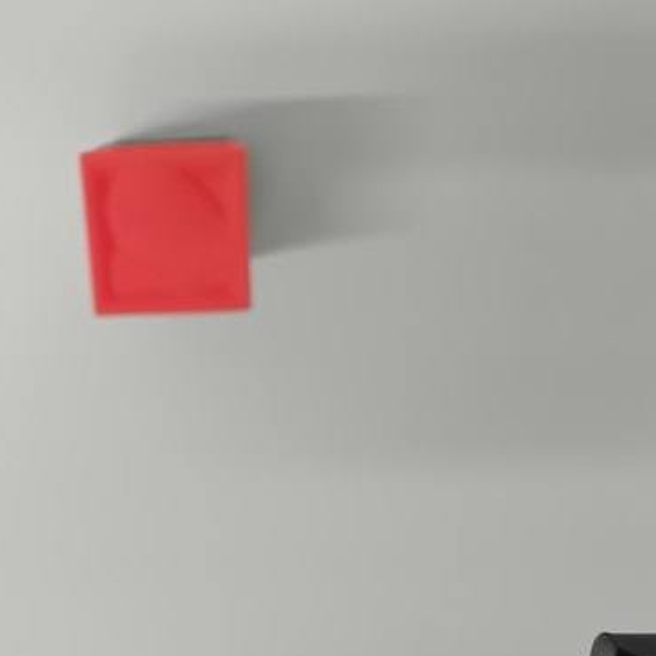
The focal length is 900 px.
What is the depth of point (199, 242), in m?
0.306
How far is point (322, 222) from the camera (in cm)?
40.6
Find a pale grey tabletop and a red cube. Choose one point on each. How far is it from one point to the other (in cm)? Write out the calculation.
Pale grey tabletop: pixel (235, 521), depth ~ 45.2 cm
Red cube: pixel (168, 227), depth ~ 30.4 cm
Offset across the image ~ 11.8 cm
Depth offset = 45.2 - 30.4 = 14.8 cm
Total distance = sqrt(offset across the image**2 + depth offset**2) = sqrt(11.8**2 + 14.8**2) = 18.9 cm
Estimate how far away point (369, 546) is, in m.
0.458
